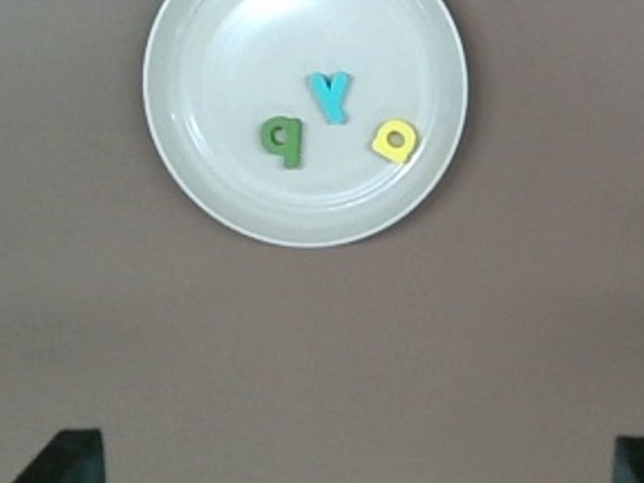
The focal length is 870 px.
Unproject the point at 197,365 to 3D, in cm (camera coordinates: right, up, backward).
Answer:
(-8.2, -8.2, -61.4)

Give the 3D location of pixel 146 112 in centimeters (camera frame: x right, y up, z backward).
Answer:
(-10.7, 8.0, -54.5)

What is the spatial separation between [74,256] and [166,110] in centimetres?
12.5

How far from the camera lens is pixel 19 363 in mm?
632

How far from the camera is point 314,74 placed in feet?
1.77

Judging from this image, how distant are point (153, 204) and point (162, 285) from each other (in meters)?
0.06

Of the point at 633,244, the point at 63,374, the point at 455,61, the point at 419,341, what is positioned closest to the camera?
the point at 455,61

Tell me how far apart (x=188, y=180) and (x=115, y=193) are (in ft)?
0.20

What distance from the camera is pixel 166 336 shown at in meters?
0.61

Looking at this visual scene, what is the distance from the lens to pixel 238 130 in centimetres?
55.9

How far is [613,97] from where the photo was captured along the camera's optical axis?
1.720ft

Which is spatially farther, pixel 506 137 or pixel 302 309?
pixel 302 309

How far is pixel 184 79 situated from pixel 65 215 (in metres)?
0.13

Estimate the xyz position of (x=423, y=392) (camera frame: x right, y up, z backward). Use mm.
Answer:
(70, -101, -596)

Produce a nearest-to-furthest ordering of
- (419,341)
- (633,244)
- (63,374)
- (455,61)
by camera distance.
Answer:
1. (455,61)
2. (633,244)
3. (419,341)
4. (63,374)

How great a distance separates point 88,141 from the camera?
1.908 ft

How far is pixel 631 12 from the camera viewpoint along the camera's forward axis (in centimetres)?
50.9

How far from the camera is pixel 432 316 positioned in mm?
580

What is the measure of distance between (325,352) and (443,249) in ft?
0.35

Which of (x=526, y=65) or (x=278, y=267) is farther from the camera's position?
(x=278, y=267)

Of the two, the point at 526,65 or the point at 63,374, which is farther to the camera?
the point at 63,374

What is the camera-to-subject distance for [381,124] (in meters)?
0.54

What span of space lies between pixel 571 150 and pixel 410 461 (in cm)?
24.0
